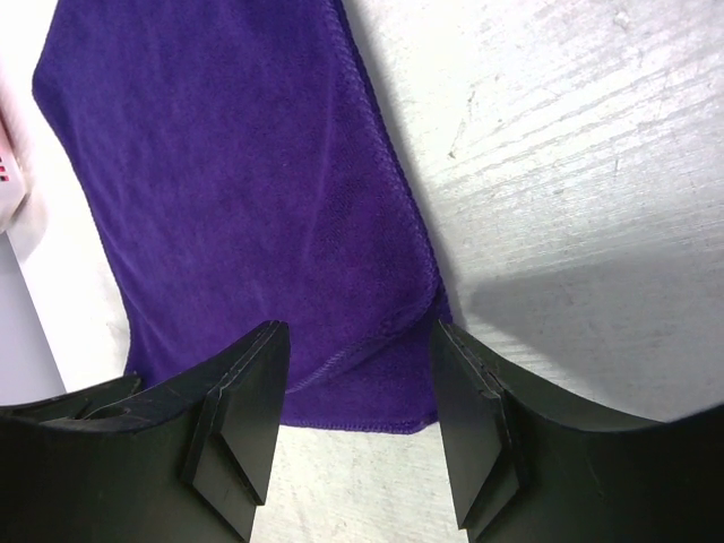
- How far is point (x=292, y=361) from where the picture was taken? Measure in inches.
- About 8.8 inches
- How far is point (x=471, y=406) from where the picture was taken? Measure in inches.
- About 3.8 inches
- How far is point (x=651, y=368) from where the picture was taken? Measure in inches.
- About 4.9 inches
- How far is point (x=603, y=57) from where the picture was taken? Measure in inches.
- About 4.4 inches
